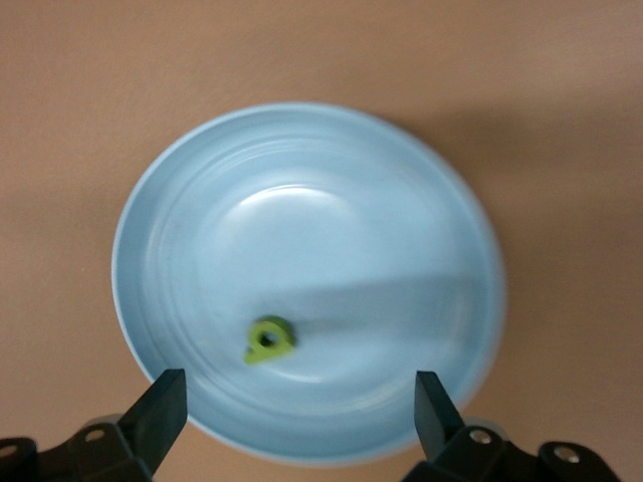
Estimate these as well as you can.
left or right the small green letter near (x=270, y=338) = left
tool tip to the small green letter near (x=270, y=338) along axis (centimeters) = 6.3
